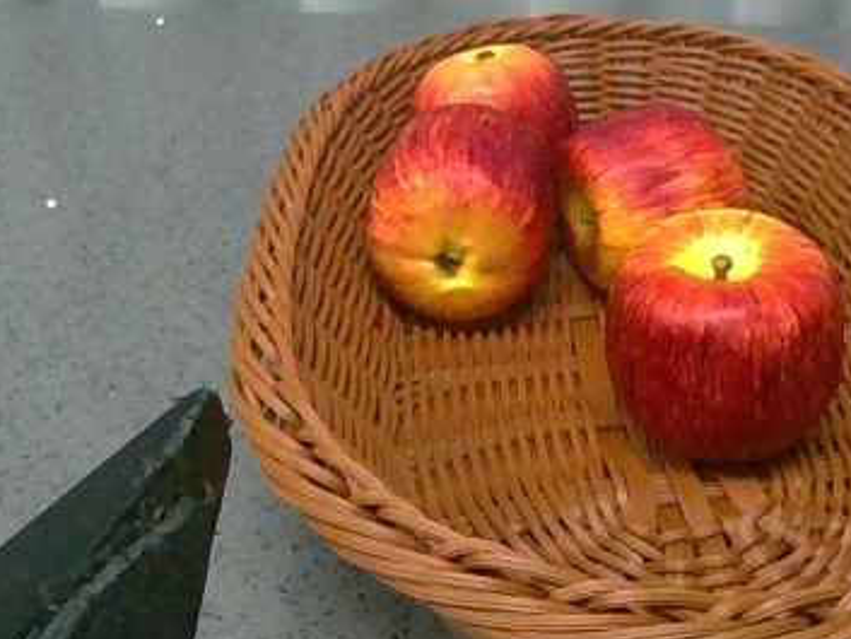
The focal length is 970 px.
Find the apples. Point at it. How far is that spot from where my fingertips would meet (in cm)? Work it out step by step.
Where the fingertips would meet: at (613, 405), depth: about 10.2 cm
Apples: at (726, 333), depth: about 24.4 cm
Forward = object depth - fingertip depth = 24.4 - 10.2 = 14.2 cm
Right of the fingertips: about 4.1 cm
Down from the fingertips: about 1.2 cm
Straight-line distance = sqrt(forward^2 + right^2 + down^2) = sqrt(14.2^2 + 4.1^2 + 1.2^2) = 14.8 cm
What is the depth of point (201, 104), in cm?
53.0
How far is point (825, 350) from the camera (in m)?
0.252
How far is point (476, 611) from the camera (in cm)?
17.6
